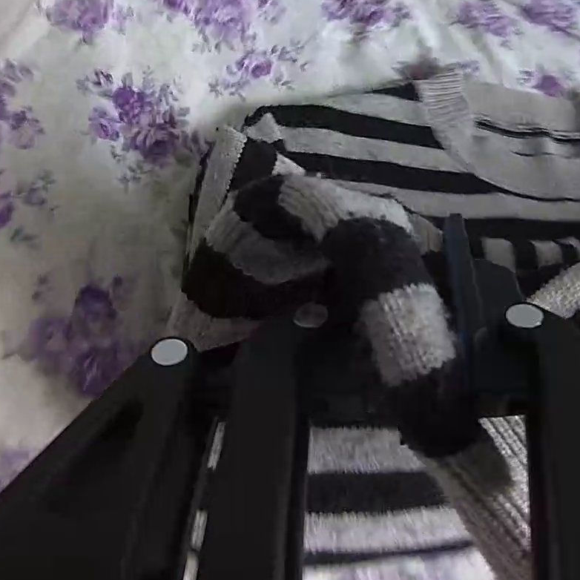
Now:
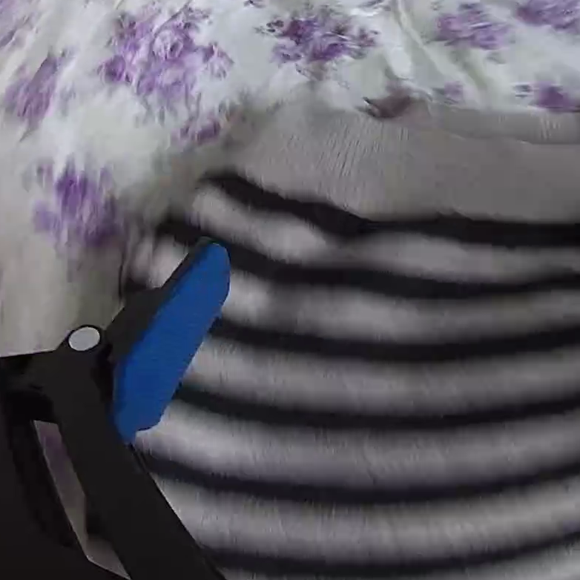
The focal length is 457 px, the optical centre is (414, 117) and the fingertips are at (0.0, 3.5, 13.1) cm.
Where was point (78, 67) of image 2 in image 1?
out of view
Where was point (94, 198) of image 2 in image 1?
[152, 109]
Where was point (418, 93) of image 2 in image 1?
[444, 64]
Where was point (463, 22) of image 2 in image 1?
[481, 11]
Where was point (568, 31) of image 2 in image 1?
[562, 33]
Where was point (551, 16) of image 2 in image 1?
[551, 18]
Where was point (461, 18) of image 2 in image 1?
[479, 8]
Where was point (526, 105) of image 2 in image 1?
[528, 87]
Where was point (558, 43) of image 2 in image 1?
[555, 41]
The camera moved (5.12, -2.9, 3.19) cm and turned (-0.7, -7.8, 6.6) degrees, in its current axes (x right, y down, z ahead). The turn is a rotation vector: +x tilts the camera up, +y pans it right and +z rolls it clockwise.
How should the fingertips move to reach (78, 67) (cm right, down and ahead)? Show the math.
Same point in image 1: out of view, so can't triangulate
Estimated depth ≈ 19.6 cm
Right of the camera ≈ -18.1 cm
Down from the camera ≈ -2.7 cm
Offset = (right, down, depth) - fingertips = (-18.1, -2.7, 19.6) - (0.0, 3.5, 13.1) = (-18.1, -6.2, 6.5) cm
Between the fingers? no
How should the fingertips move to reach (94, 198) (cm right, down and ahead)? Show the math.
Same point in image 1: (152, 109)
Lens distortion: too large to triangulate
Estimated depth ≈ 16.5 cm
Right of the camera ≈ -14.3 cm
Down from the camera ≈ 3.6 cm
Offset = (right, down, depth) - fingertips = (-14.3, 3.6, 16.5) - (0.0, 3.5, 13.1) = (-14.3, 0.1, 3.4) cm
Between the fingers? no
